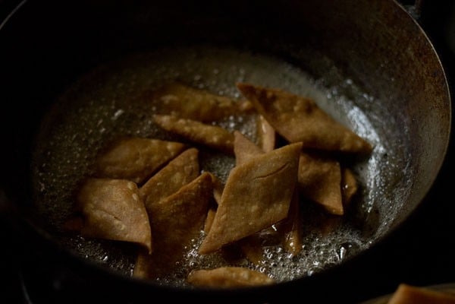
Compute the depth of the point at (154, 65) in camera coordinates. Approximately 46.1 centimetres.
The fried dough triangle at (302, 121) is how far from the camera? Looks like 41.2 centimetres.
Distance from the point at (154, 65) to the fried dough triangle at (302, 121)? That's roughly 9.4 centimetres.
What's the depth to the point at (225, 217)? Close to 36.7 centimetres.
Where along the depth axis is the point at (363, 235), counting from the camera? 39.1 centimetres from the camera.
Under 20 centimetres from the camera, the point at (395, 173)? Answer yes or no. No
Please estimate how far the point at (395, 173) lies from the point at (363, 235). About 4.0 centimetres.
